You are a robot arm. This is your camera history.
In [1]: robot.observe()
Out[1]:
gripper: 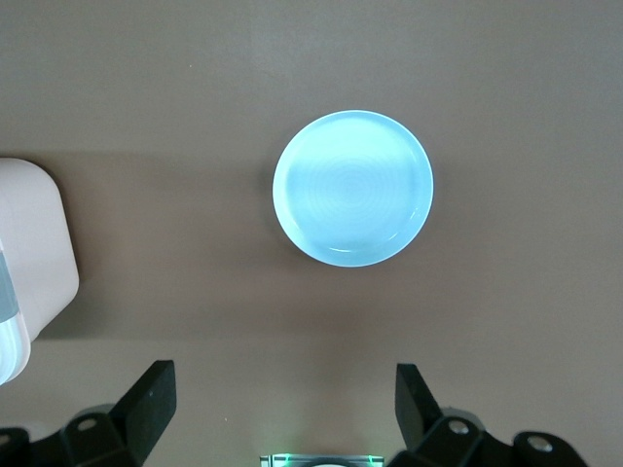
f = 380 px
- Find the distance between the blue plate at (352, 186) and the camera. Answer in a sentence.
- From the viewpoint of this photo, the blue plate at (352, 186) is 44.6 cm away.
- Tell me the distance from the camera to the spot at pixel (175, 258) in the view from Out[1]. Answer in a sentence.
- The z-distance from the camera to the spot at pixel (175, 258) in the view from Out[1] is 48.6 cm.
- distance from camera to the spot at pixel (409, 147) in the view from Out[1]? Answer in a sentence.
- The z-distance from the camera to the spot at pixel (409, 147) in the view from Out[1] is 42.4 cm.
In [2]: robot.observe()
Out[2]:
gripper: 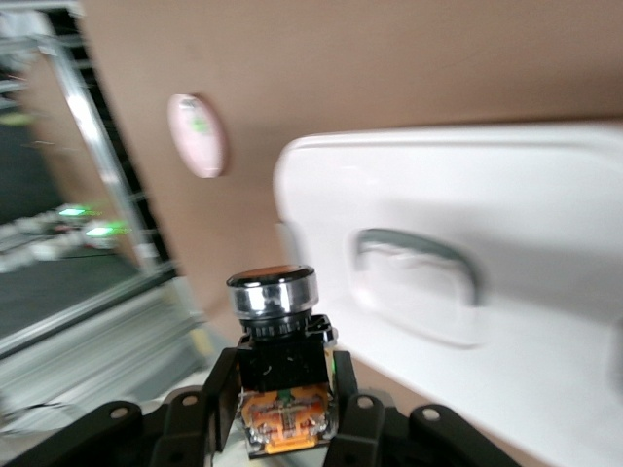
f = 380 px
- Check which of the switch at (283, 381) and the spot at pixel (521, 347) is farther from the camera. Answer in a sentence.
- Measured from the camera, the farther of the switch at (283, 381) and the spot at pixel (521, 347) is the spot at pixel (521, 347).
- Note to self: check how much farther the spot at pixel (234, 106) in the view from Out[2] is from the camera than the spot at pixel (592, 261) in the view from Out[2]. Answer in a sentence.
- Subtracting the depth of the spot at pixel (592, 261) in the view from Out[2] from that of the spot at pixel (234, 106) in the view from Out[2] gives 48.1 cm.
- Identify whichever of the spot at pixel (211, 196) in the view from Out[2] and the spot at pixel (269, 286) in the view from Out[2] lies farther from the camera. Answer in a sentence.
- When the spot at pixel (211, 196) in the view from Out[2] and the spot at pixel (269, 286) in the view from Out[2] are compared by camera distance, the farther is the spot at pixel (211, 196) in the view from Out[2].
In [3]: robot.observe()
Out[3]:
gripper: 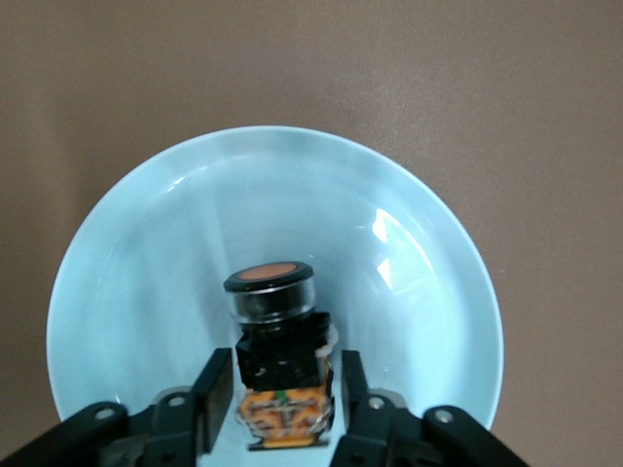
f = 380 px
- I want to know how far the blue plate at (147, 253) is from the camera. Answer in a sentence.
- The camera depth at the blue plate at (147, 253) is 16.3 cm.
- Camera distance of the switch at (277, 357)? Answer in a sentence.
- The switch at (277, 357) lies at roughly 13.6 cm from the camera.
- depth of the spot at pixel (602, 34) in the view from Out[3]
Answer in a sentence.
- The z-distance from the camera to the spot at pixel (602, 34) in the view from Out[3] is 15.2 cm.
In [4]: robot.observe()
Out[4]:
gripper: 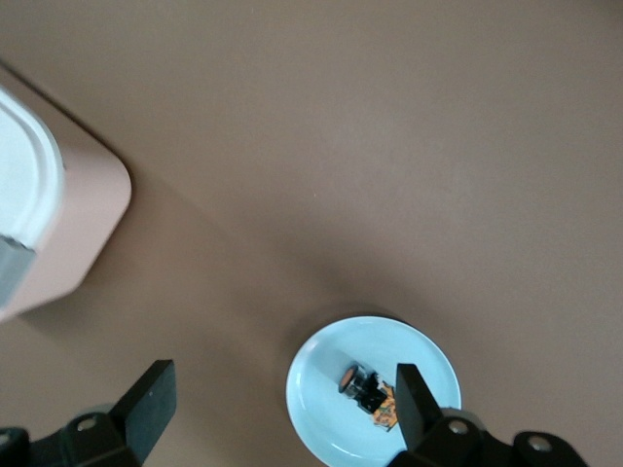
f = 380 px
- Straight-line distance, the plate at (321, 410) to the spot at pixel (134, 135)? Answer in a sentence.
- Taking depth into account, the plate at (321, 410) and the spot at pixel (134, 135) are 38.4 cm apart.
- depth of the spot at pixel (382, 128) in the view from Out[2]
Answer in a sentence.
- The camera is separated from the spot at pixel (382, 128) in the view from Out[2] by 45.3 cm.
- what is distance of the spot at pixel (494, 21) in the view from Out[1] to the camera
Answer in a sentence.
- The distance between the lens and the spot at pixel (494, 21) in the view from Out[1] is 39.0 cm.
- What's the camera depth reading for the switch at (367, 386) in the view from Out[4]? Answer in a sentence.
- The depth of the switch at (367, 386) in the view from Out[4] is 39.5 cm.
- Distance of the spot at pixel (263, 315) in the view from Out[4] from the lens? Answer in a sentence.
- The spot at pixel (263, 315) in the view from Out[4] lies at roughly 43.2 cm from the camera.
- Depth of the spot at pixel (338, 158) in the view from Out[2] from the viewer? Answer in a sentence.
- The depth of the spot at pixel (338, 158) in the view from Out[2] is 30.6 cm.
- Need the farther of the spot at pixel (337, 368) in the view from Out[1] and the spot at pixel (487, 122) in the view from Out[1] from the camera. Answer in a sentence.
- As for the spot at pixel (337, 368) in the view from Out[1] and the spot at pixel (487, 122) in the view from Out[1], the farther away is the spot at pixel (337, 368) in the view from Out[1].
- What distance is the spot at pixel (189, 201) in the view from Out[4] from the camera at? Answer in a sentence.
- The z-distance from the camera to the spot at pixel (189, 201) in the view from Out[4] is 43.4 cm.
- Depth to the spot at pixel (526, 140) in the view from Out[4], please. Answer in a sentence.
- Looking through the camera, the spot at pixel (526, 140) in the view from Out[4] is about 37.2 cm away.
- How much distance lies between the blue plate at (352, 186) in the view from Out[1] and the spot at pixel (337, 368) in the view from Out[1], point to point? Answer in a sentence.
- The Euclidean distance from the blue plate at (352, 186) in the view from Out[1] to the spot at pixel (337, 368) in the view from Out[1] measures 26.7 cm.
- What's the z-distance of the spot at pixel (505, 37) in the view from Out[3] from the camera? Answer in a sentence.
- The camera sees the spot at pixel (505, 37) in the view from Out[3] at a depth of 15.4 cm.
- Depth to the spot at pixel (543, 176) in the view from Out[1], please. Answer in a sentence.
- From the lens, the spot at pixel (543, 176) in the view from Out[1] is about 44.3 cm away.
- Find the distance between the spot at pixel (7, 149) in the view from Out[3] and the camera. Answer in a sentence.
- From where the picture was taken, the spot at pixel (7, 149) in the view from Out[3] is about 16.7 cm away.
